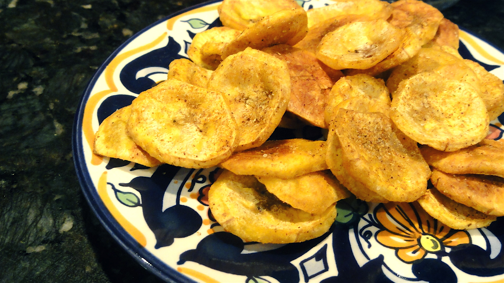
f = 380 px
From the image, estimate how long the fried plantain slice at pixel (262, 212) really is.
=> 0.042 m.
